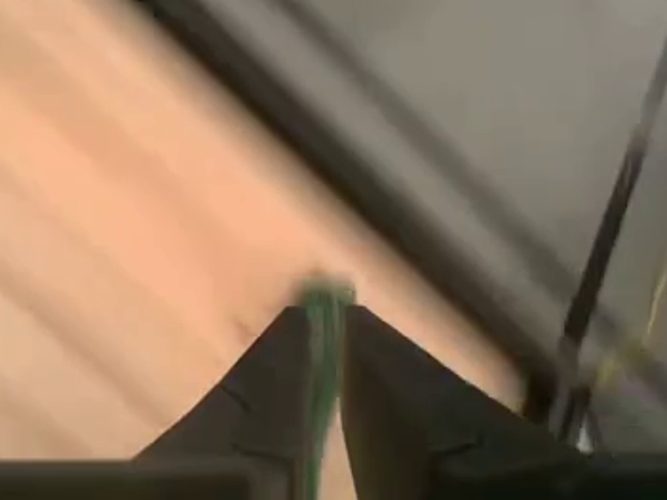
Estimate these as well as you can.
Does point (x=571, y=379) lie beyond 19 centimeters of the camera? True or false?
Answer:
true
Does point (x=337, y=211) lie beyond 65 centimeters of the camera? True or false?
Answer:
false
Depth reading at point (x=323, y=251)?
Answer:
about 29 centimeters
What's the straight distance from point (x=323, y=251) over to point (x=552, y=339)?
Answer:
about 13 centimeters
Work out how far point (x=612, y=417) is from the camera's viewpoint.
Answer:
about 33 centimeters
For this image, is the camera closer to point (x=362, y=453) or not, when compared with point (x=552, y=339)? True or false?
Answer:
true
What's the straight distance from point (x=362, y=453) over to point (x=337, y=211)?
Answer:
about 21 centimeters
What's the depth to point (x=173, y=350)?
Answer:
about 24 centimeters
